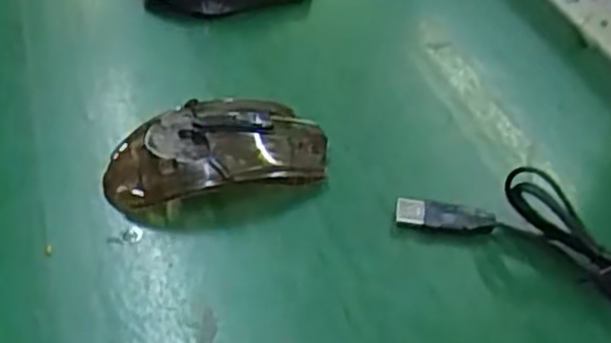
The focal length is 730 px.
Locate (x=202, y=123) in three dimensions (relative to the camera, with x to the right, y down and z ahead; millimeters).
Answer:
(-50, -23, 350)

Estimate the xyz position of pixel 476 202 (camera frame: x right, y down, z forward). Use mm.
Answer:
(83, 15, 353)

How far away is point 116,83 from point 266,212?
0.119 m

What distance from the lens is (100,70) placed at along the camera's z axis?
0.417 meters

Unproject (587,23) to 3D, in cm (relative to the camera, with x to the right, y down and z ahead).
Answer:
(18.8, -9.9, 49.0)

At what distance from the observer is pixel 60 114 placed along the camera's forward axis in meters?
0.390

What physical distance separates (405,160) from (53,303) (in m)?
0.184

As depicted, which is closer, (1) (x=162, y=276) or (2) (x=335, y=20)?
(1) (x=162, y=276)

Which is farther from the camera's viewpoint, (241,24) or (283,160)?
(241,24)

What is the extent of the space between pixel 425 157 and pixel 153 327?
0.163 meters

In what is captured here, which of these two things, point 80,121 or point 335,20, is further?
point 335,20

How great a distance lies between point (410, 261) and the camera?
336 mm

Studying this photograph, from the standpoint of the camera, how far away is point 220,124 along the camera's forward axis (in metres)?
0.354

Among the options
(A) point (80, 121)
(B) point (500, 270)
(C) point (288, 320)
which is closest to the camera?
(C) point (288, 320)

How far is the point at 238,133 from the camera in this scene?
1.150 ft

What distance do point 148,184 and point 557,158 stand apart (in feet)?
0.744

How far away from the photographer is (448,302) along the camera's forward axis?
12.62 inches

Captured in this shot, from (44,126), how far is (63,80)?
40 mm

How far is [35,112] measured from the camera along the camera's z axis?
15.49 inches

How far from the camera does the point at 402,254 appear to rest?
0.339 meters

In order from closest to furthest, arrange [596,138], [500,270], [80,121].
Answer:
[500,270] < [80,121] < [596,138]

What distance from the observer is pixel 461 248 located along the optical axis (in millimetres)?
345

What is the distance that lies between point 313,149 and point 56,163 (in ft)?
0.426
